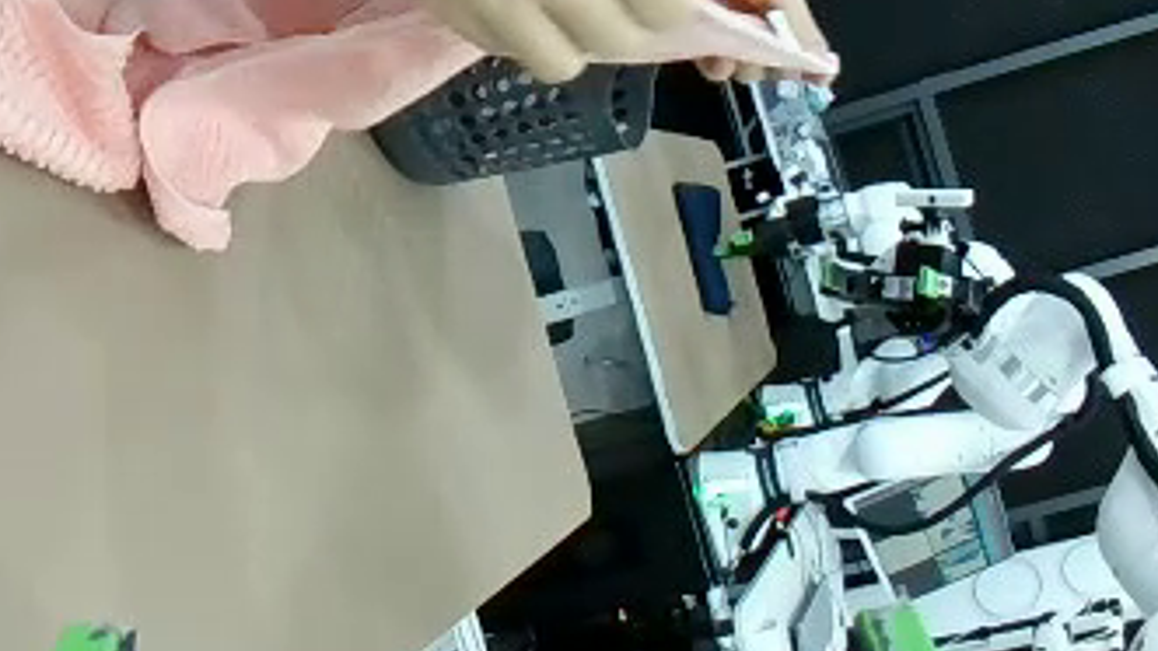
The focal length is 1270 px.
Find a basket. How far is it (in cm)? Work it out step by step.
Location: (491, 120)
Endpoints: (376, 139), (651, 89)
Span in pixels = √((651 - 376)² + (139 - 89)²) = 280 px
Physical span ≈ 23.3 cm
Distance from the camera = focal length · physical span / span in pixels = 1270 · 23.3 / 280 = 105.7 cm
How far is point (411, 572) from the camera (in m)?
0.910
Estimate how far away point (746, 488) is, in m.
2.202
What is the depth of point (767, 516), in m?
2.212
